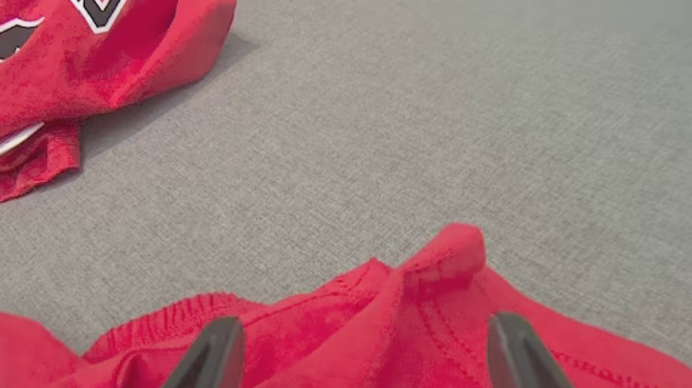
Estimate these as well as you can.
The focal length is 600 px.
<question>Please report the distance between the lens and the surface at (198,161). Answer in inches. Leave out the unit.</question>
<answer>10.2</answer>
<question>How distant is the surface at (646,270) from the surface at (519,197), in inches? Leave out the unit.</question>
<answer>1.9</answer>
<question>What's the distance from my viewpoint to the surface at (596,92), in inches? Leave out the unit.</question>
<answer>9.2</answer>
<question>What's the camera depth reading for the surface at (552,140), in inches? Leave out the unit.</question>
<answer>8.6</answer>
